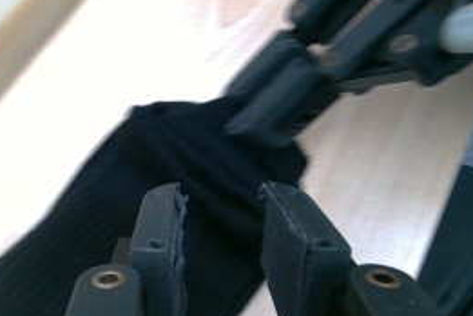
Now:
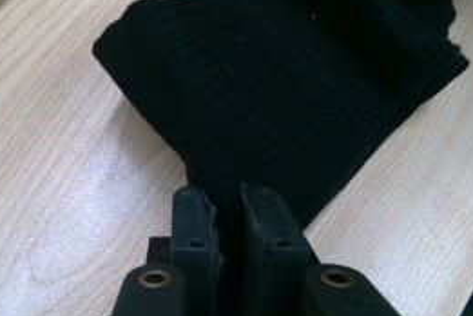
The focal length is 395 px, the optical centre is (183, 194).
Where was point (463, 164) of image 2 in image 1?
hidden
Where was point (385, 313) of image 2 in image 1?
on the gripper
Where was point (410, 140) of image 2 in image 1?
hidden
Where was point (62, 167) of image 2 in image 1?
out of view
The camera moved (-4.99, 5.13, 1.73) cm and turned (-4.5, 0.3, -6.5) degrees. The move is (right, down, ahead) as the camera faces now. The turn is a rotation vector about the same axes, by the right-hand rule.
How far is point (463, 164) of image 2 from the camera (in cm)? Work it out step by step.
In image 1: hidden, so can't triangulate
Depth ≈ 15.3 cm
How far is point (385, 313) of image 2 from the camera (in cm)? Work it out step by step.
In image 1: it moves with the camera, so can't triangulate
Depth ≈ 5.5 cm
